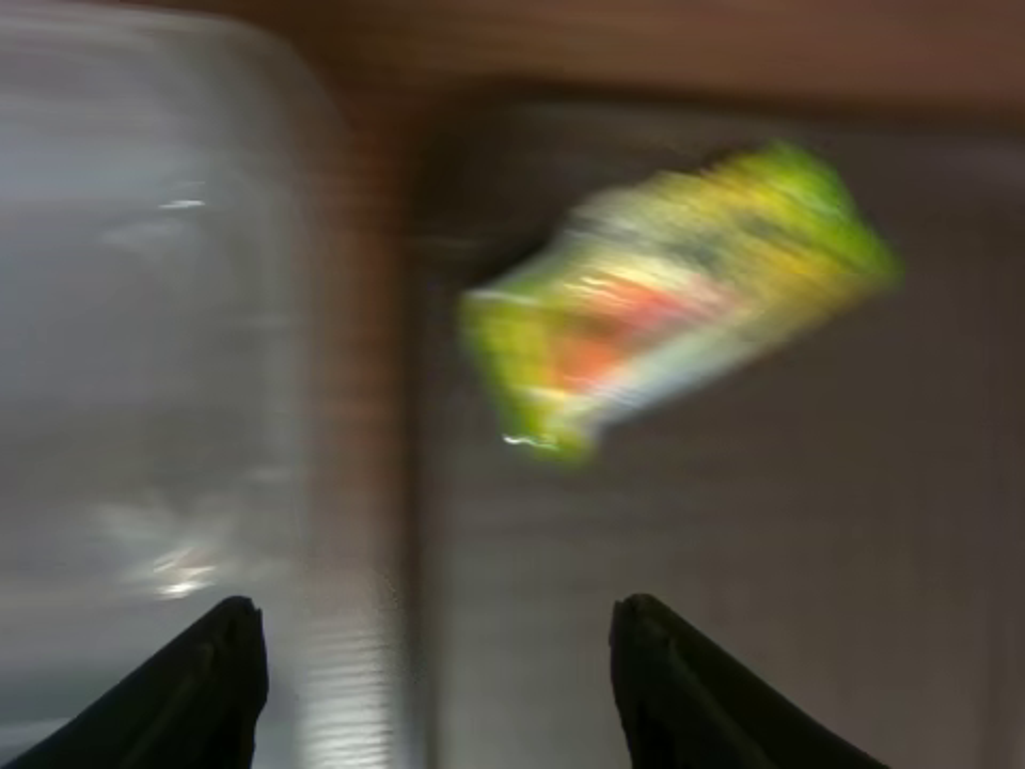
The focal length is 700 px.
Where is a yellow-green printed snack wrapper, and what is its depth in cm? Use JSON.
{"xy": [699, 263], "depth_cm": 23.3}
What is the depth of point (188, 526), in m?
0.21
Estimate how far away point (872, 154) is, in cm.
25.3
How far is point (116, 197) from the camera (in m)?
0.20
